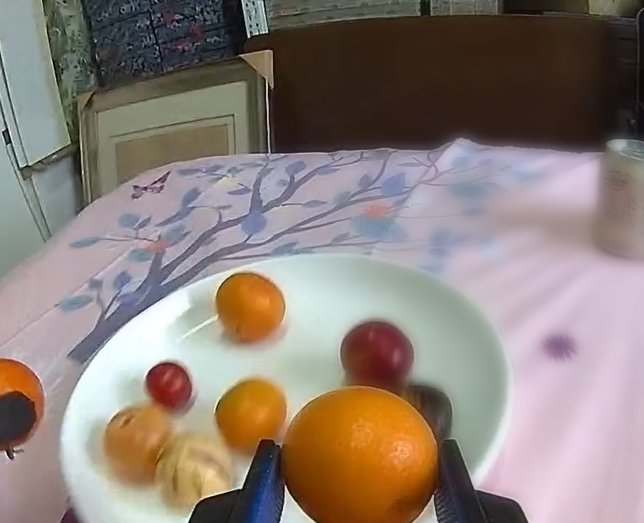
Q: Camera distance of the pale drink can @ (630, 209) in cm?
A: About 36.2cm from the camera.
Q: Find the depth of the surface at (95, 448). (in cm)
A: Maybe 26.2cm.
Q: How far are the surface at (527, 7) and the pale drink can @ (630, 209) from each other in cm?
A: I get 95.1cm.
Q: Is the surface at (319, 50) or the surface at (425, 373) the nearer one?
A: The nearer one is the surface at (425, 373).
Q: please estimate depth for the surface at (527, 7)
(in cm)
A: 107.6cm.
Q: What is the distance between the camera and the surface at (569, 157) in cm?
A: That's 56.8cm.
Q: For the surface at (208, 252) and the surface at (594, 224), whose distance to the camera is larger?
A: The surface at (208, 252) is deeper.
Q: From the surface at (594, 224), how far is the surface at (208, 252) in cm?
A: About 35.7cm.
